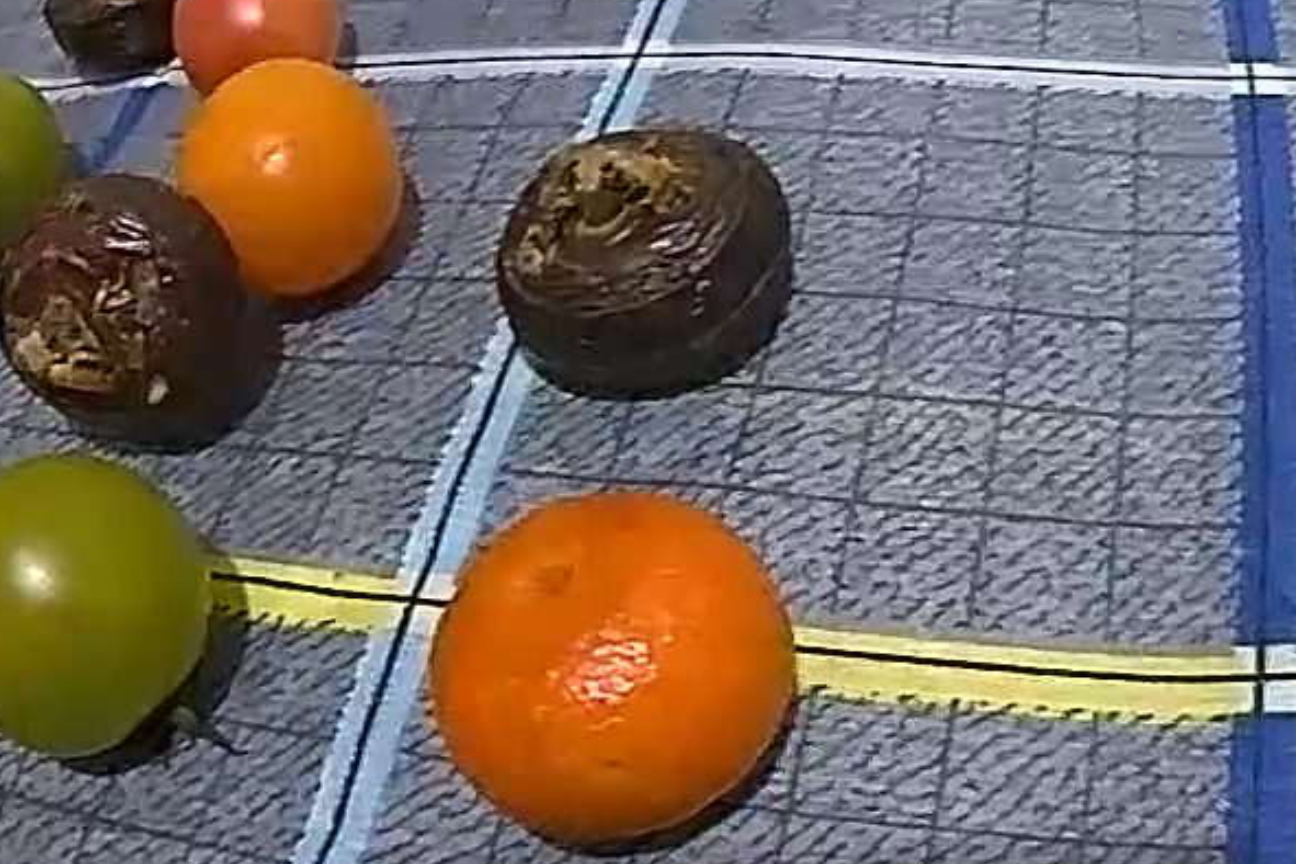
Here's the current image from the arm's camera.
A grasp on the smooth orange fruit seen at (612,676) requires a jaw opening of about 1.4 in.
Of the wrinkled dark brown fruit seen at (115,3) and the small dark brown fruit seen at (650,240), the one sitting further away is the wrinkled dark brown fruit.
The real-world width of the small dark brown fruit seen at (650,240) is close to 1.5 in.
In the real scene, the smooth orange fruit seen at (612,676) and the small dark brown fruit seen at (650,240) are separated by 2.5 in, point to point.
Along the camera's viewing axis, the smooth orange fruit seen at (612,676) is 5.0 in out.
